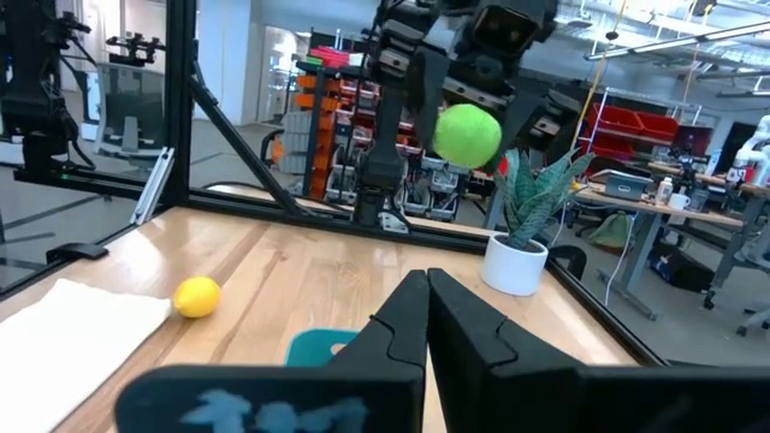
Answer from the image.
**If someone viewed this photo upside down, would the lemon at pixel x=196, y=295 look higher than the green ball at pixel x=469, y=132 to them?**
Yes.

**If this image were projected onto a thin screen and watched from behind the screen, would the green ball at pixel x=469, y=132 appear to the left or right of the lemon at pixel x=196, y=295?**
Left.

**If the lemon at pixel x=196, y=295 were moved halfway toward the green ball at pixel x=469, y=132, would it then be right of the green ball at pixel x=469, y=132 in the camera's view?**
No.

